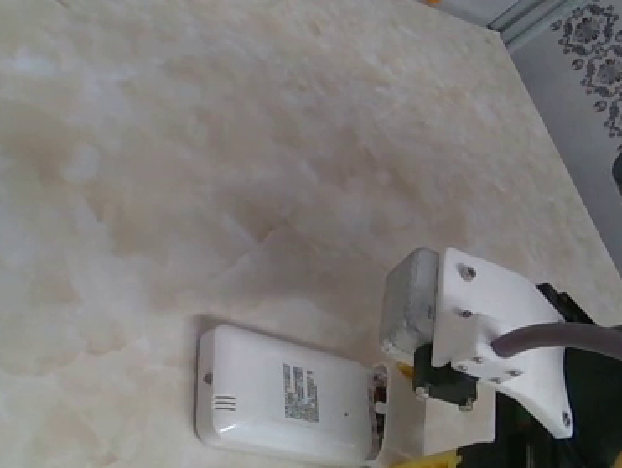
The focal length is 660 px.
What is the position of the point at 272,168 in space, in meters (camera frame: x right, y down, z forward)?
(-0.024, -0.040, 0.401)

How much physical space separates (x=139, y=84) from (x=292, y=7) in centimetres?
19.1

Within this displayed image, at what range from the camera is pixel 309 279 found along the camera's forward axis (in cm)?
37.9

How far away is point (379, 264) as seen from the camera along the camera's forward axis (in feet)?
1.418

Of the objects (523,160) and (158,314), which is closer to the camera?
(158,314)

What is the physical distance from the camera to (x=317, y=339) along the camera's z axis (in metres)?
0.363

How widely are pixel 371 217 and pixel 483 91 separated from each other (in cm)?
30.7

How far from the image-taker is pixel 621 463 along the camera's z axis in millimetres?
95

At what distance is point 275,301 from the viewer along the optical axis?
1.157 ft

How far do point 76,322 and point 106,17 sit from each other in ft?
0.604

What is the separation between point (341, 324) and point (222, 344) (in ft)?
0.326

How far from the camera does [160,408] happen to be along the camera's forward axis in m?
0.278

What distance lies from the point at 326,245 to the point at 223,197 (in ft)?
0.248

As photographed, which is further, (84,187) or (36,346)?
(84,187)

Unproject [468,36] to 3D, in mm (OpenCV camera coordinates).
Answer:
(171, -216, 731)

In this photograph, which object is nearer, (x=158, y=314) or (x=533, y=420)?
(x=533, y=420)

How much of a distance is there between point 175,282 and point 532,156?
496 mm

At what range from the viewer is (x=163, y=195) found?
1.090ft

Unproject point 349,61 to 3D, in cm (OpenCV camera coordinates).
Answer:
(3.0, -13.7, 52.6)

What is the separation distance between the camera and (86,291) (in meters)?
0.279

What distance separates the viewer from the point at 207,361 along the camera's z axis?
296 mm

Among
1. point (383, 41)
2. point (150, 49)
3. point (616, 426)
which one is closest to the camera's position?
point (616, 426)

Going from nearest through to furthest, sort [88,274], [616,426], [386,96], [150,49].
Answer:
[616,426], [88,274], [150,49], [386,96]
